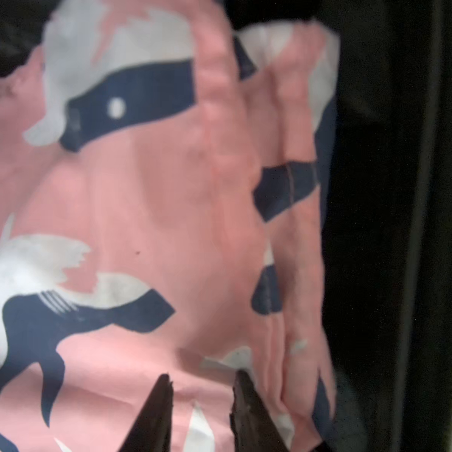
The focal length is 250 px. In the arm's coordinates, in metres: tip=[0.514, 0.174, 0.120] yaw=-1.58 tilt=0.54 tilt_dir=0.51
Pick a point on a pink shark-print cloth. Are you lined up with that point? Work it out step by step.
Pink shark-print cloth: at (83, 205)
Spot straight below the gripper: (195, 386)
Gap right in the picture ≈ -0.037 m
Gap up in the picture ≈ 0.063 m
Picture right, in the arm's axes = (cos(yaw), sin(yaw)) = (cos(-1.58), sin(-1.58)) = (-0.009, -1.000)
Picture up, in the arm's axes = (-sin(yaw), cos(yaw)) = (1.000, -0.009)
Move = gap right × picture right + gap up × picture up = -0.037 × (-0.009, -1.000) + 0.063 × (1.000, -0.009) = (0.063, 0.036) m
New position = tip + move = (0.514, 0.174) + (0.063, 0.036) = (0.577, 0.210) m
Distance to move = √(0.063² + 0.036²) = 0.073 m
Lined up (within 0.02 m)? 0.073 ≥ 0.02, so no
